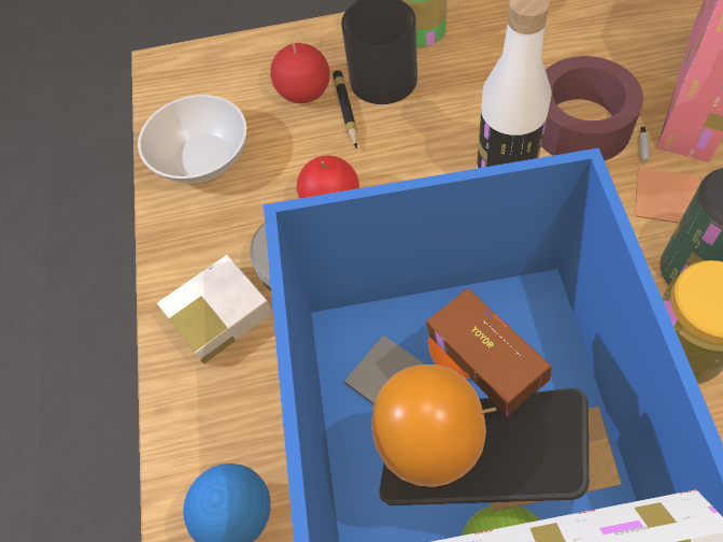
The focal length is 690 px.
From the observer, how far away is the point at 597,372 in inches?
23.17

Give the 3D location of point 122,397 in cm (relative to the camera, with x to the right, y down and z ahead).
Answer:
(-46.0, 24.3, 134.5)

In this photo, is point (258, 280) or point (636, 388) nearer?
point (636, 388)

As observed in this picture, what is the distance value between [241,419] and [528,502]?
26.3 cm

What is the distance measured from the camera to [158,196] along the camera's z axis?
75.2 centimetres

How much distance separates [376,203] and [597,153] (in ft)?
0.571

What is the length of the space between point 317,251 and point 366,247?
0.041 metres

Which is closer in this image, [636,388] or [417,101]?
[636,388]

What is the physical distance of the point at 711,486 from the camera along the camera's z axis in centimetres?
40.4

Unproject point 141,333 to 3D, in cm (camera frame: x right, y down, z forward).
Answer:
(-21.1, 6.0, 66.9)

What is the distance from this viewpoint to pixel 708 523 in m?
0.347

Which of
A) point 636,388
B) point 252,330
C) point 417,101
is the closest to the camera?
point 636,388

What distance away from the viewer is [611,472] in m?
0.468

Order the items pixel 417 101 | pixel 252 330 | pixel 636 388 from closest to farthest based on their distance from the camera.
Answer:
pixel 636 388 < pixel 252 330 < pixel 417 101

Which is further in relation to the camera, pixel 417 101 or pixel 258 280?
pixel 417 101

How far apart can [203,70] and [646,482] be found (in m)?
0.664

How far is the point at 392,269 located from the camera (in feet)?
2.009

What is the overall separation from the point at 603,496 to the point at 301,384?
267 mm

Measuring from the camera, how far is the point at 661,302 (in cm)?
44.9

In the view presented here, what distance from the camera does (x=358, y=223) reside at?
543 mm

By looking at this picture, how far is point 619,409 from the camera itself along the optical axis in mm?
549

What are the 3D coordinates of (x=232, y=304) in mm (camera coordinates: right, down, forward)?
(-119, 31, 644)

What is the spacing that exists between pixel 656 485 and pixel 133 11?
1.873 m
